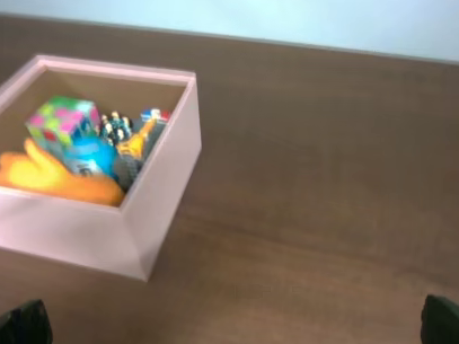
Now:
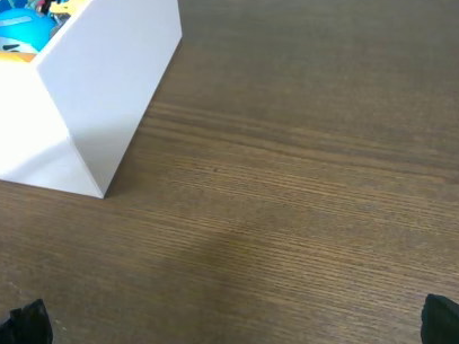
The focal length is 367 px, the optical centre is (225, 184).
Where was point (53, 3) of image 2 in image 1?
[111, 131]
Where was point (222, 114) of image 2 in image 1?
[231, 216]
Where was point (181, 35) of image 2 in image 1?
[200, 149]
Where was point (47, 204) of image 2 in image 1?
[105, 284]
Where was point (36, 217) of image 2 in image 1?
[97, 293]
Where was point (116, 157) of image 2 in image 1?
[155, 250]
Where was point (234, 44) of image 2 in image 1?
[240, 157]
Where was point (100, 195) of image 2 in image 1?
[146, 280]
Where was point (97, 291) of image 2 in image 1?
out of view
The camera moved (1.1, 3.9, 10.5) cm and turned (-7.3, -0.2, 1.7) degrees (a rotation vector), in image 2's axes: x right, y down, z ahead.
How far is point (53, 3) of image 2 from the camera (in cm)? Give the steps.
In image 1: (111, 131)
Lens distortion: small
Without the rotation = (111, 131) rotated by (7.3, 0.2, -1.7) degrees = (107, 86)
Disparity in y = 86 - 3 = 83 px
Pixels from centre = 86 - 184 = -98 px
Depth = (focal length · move down - pixels from centre · move ahead) / disparity = (367 · 3.9 - (-98) · 10.5) / 83 = (1431.3 - (-1029)) / 83 = 2460.3 / 83 = 29.6 cm
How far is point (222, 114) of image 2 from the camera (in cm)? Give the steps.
In image 1: (231, 216)
Lens distortion: small
Without the rotation = (231, 216) rotated by (7.3, 0.2, -1.7) degrees = (233, 169)
Disparity in y = 169 - 114 = 55 px
Pixels from centre = 169 - 184 = -15 px
Depth = (focal length · move down - pixels from centre · move ahead) / disparity = (367 · 3.9 - (-15) · 10.5) / 55 = (1431.3 - (-157.5)) / 55 = 1588.8 / 55 = 28.9 cm
